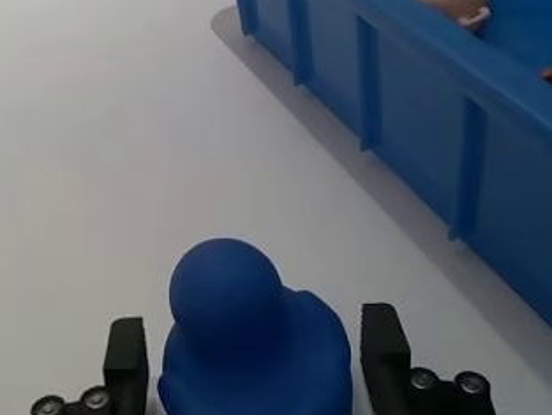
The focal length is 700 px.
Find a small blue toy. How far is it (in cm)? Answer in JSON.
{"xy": [251, 371], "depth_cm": 15.0}
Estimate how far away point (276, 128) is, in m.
0.262
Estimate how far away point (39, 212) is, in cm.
24.7
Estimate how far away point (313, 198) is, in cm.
23.1
